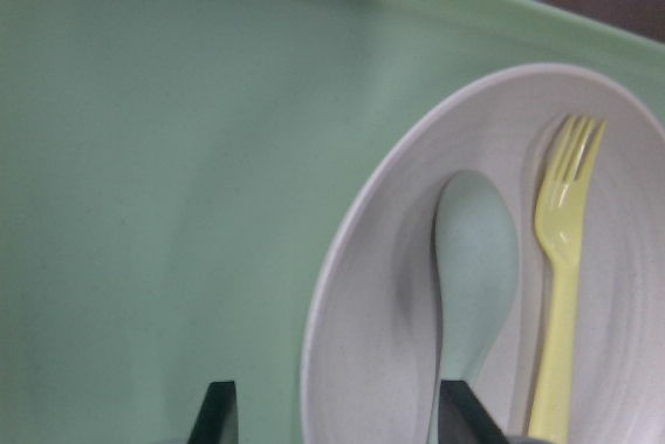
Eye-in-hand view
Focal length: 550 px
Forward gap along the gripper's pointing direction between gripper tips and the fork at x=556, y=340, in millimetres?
68

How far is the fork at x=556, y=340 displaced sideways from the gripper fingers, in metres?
right 0.092

